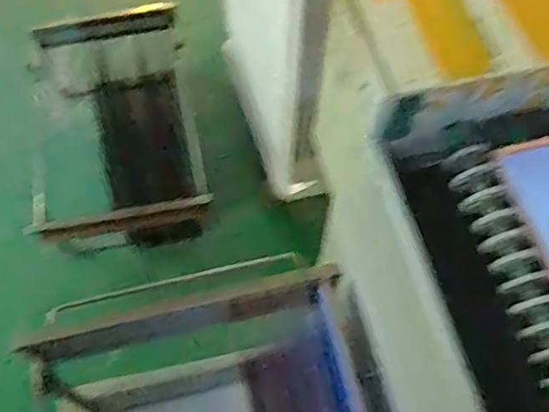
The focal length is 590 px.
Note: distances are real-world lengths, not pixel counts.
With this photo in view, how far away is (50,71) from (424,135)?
5.031ft

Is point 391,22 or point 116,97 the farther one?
point 116,97

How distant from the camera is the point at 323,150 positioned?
733 mm

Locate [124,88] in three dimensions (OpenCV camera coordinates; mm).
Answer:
(-487, -381, 1887)

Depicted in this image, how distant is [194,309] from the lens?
77.7cm

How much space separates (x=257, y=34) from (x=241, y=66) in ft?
0.36

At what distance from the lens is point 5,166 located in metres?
1.77

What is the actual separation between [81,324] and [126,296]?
6.6 cm

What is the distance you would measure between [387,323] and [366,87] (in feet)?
1.07

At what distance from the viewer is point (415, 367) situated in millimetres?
721

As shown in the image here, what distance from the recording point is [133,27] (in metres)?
1.77

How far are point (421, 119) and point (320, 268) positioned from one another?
0.27 meters

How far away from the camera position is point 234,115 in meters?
1.87

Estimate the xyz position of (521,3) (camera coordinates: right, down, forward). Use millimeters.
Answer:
(228, -187, 558)

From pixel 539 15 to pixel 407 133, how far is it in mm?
157

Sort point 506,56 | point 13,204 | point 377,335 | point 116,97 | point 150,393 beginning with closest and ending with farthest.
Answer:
point 506,56, point 377,335, point 150,393, point 13,204, point 116,97

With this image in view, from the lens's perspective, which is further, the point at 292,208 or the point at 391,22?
the point at 292,208

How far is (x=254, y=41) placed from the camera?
1828mm

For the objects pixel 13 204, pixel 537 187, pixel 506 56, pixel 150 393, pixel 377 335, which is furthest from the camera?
pixel 13 204

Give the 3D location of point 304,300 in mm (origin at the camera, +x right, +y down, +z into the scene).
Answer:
(42, 133, 846)

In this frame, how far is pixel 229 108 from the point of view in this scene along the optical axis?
1873 mm

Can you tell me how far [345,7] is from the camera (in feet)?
1.87
